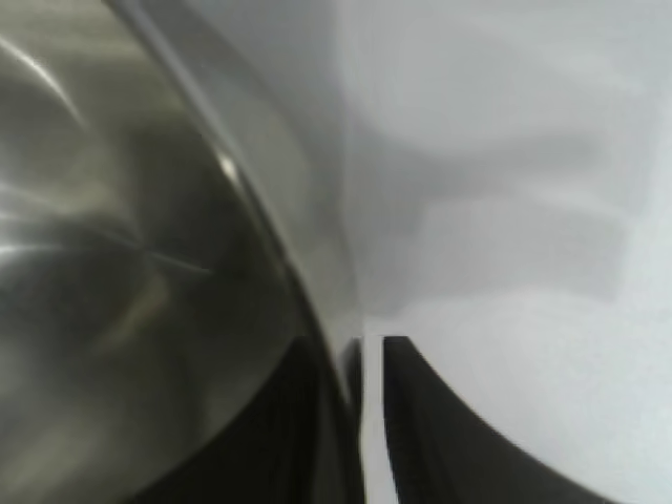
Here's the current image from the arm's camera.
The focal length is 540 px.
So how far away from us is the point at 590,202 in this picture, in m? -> It's 0.148 m away.
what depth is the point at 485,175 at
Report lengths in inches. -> About 6.1 in.
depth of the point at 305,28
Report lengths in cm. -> Approximately 15.4 cm.
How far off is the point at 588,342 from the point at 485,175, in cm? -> Around 5.7 cm.
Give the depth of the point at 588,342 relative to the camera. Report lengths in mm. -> It's about 158 mm away.
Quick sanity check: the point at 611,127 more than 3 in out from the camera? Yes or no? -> yes
